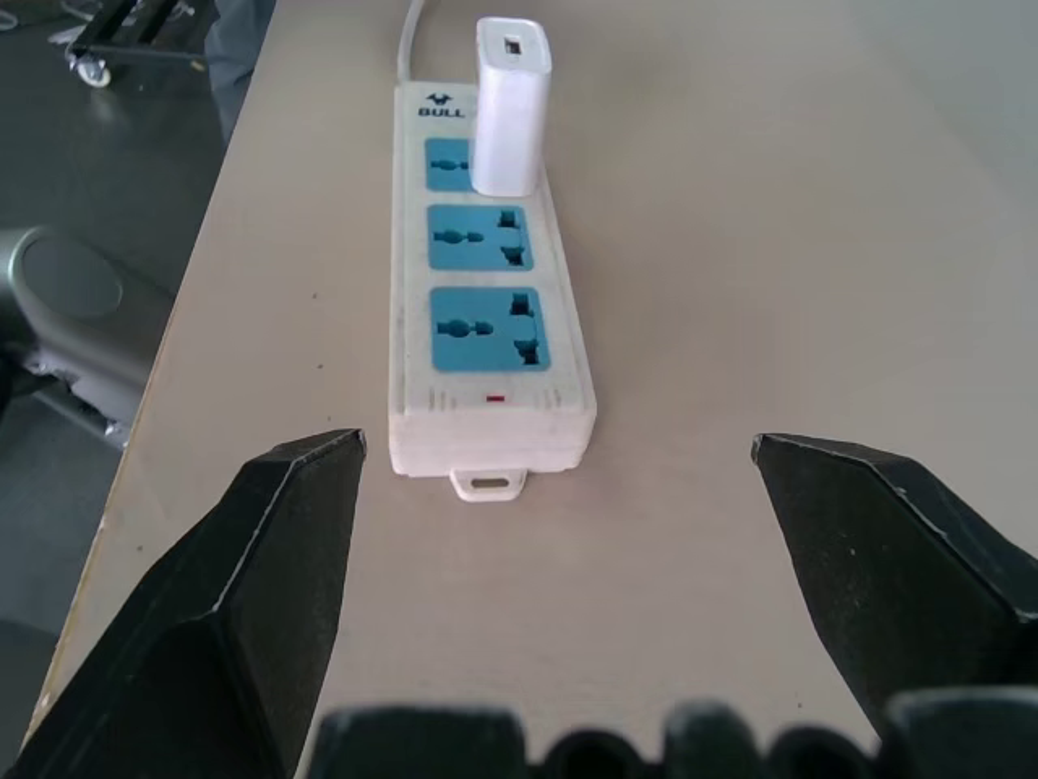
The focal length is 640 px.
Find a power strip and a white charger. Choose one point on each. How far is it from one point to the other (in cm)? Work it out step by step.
Power strip: at (482, 317), depth ≈ 19.1 cm
White charger: at (510, 106), depth ≈ 20.4 cm
Difference across the image ≈ 6.9 cm
Depth difference = 20.4 - 19.1 = 1.3 cm
Total distance = √(difference across the image² + depth difference²) = √(6.9² + 1.3²) = 7.0 cm
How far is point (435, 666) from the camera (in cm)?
16.3
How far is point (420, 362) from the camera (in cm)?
17.9
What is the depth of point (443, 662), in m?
0.164
